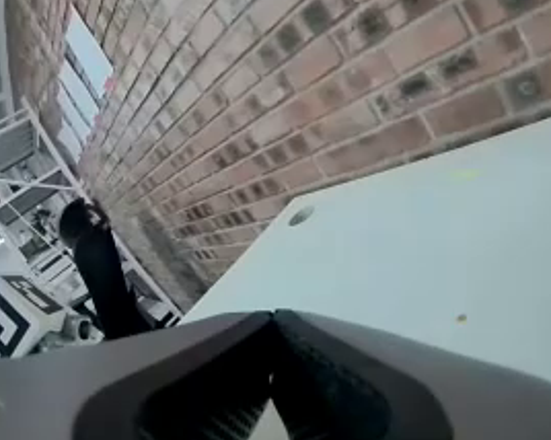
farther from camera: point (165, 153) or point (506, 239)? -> point (165, 153)
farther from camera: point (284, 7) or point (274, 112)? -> point (274, 112)
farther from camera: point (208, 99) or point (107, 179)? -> point (107, 179)
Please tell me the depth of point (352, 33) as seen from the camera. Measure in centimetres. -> roughly 40.7 centimeters
